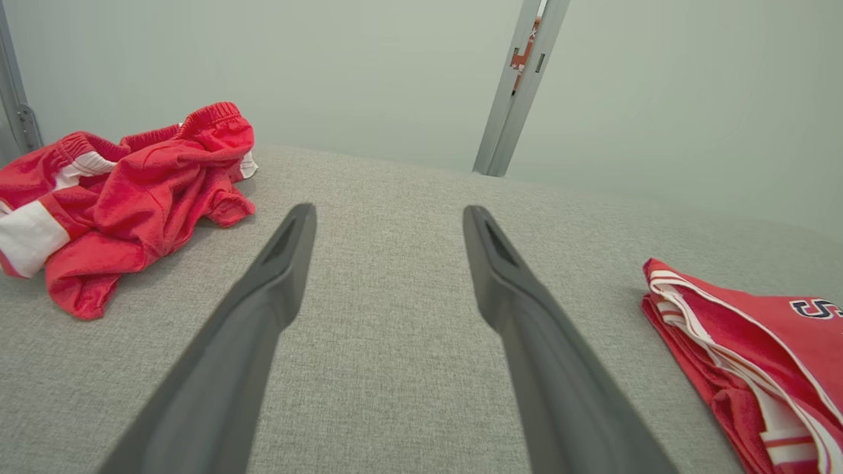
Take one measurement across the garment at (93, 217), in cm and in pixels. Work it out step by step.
Physical size ~ 20.6 cm
Edge pixels: (3, 269), (251, 128)
Size in the image = sqrt((251 - 3)**2 + (269 - 128)**2) = 285 px
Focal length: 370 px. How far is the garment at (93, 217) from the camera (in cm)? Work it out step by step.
Distance = focal length * physical size / size in the image = 370 * 20.6 / 285 = 26.7 cm
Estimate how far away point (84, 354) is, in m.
0.202
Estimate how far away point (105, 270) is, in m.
0.227
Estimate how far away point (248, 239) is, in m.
0.300
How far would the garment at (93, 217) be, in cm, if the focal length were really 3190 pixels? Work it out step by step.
Distance = focal length * physical size / size in the image = 3190 * 20.6 / 285 = 230.6 cm
